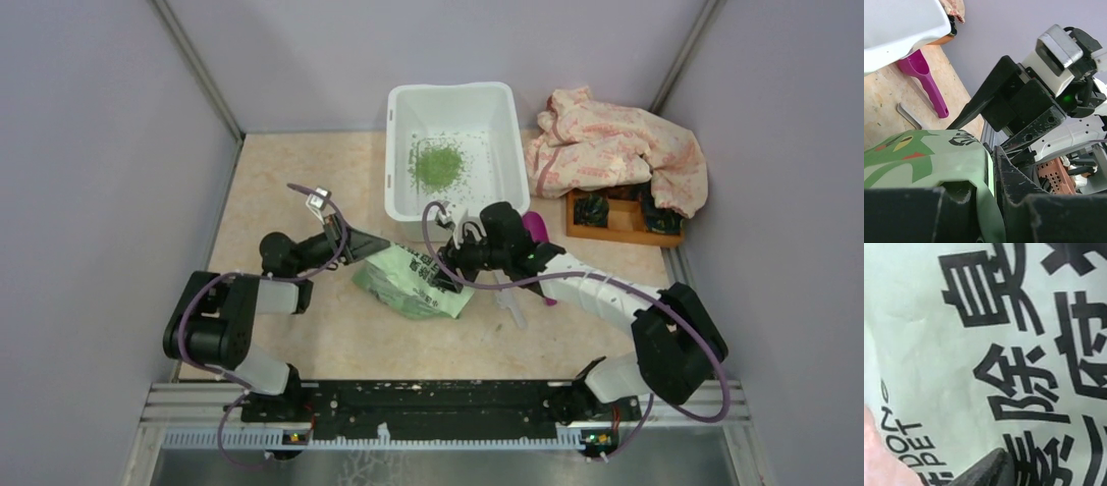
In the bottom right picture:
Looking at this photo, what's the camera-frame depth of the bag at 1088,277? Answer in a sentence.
The bag at 1088,277 appears at a camera distance of 11.9 centimetres.
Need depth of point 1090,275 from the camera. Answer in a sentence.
Seen from the camera, point 1090,275 lies at a depth of 11.9 centimetres.
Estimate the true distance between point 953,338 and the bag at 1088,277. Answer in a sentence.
Measured in 3D, the distance from point 953,338 to the bag at 1088,277 is 3.8 centimetres.
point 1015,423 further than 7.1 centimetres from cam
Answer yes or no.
yes
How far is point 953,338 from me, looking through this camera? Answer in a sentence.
In this image, the depth of point 953,338 is roughly 13.7 centimetres.
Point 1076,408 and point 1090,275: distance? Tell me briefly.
Point 1076,408 and point 1090,275 are 3.2 centimetres apart.
